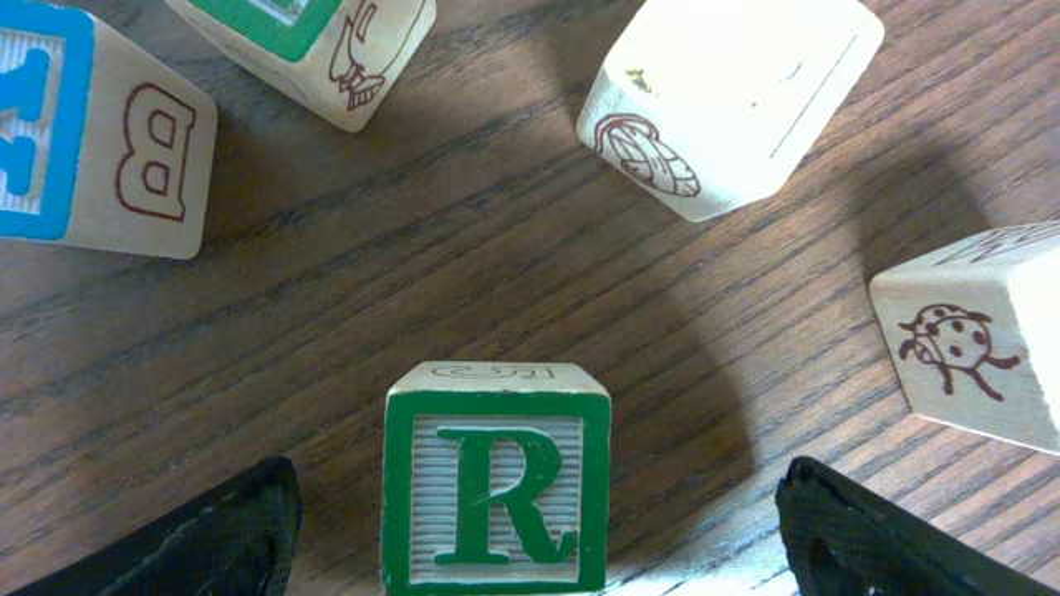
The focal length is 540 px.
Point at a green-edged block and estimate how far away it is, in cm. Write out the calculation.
Position in the image: (499, 427)
Edge pixels: (385, 479), (608, 479)
Size in pixels = 608 − 385 = 223 px
Actual size ≈ 2.9 cm
Depth = focal length × actual size / size in pixels = 540 × 2.9 / 223 = 7.0 cm
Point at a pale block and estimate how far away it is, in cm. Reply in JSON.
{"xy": [966, 303], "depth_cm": 8.4}
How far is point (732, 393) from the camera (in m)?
0.103
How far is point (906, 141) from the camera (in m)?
0.105
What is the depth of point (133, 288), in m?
0.097
